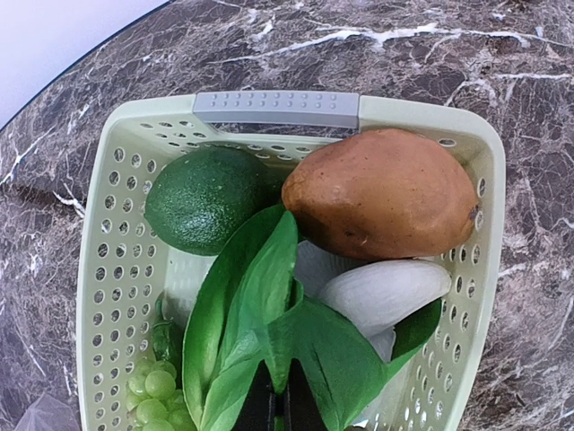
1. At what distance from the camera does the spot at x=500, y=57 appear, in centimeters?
approx. 17.8 centimeters
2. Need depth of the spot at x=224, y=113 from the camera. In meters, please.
approx. 0.144 meters
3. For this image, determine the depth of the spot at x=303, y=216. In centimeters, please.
approx. 14.2 centimeters
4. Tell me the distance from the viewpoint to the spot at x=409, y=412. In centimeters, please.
approx. 14.9 centimeters
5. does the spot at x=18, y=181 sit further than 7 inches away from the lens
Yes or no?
yes
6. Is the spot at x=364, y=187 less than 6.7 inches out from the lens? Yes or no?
yes
